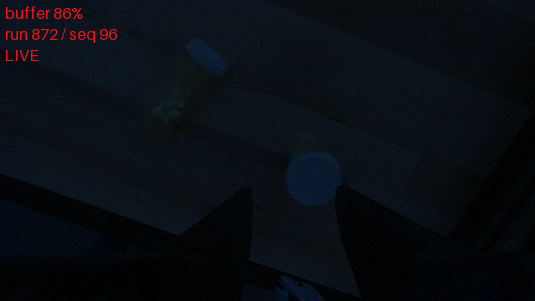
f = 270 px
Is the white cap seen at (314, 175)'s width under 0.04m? Yep.
